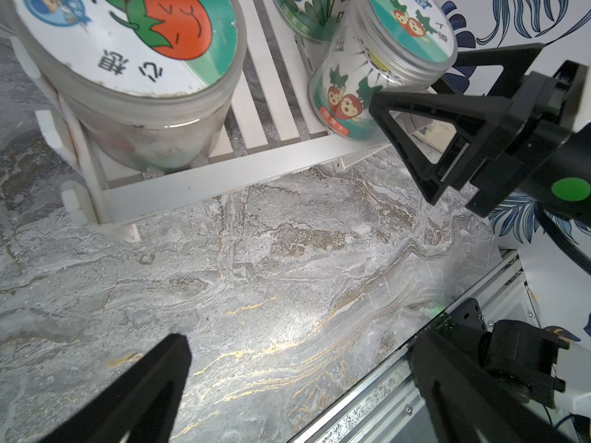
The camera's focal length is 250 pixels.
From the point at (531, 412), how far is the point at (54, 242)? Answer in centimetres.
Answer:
34.2 cm.
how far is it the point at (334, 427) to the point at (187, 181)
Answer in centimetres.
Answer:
34.7 cm.
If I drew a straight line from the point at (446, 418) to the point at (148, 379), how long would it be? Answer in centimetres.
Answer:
9.7 cm.
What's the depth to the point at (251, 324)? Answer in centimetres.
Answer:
31.0 cm.
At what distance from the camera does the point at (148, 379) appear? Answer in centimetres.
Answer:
7.7 cm.
